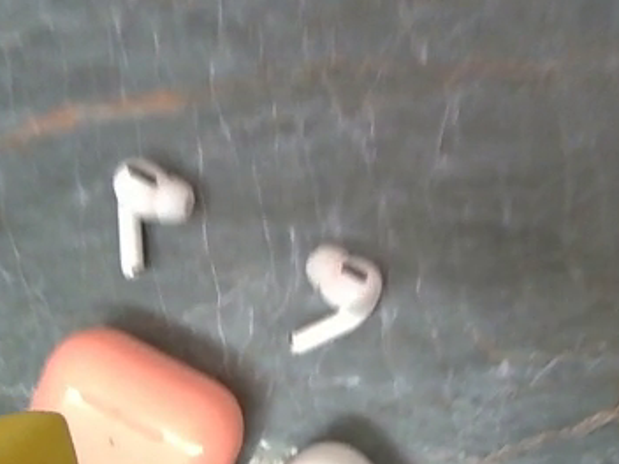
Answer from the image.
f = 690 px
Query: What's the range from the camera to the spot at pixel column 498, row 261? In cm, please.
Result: 18.6 centimetres.
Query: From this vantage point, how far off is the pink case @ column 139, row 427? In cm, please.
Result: 19.4 centimetres.
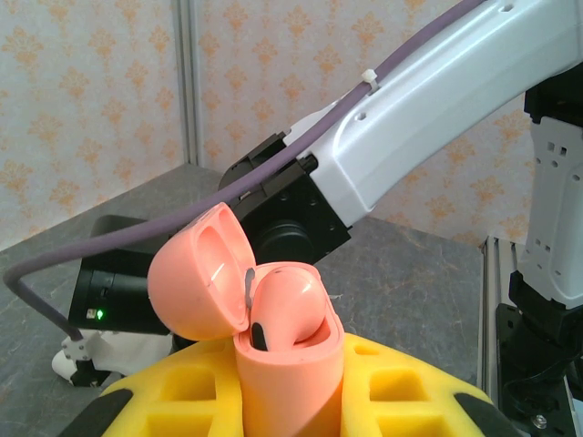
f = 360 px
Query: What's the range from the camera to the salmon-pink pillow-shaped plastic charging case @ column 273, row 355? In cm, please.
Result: 6.1 centimetres.
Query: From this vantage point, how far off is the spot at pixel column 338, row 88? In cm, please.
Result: 72.1 centimetres.
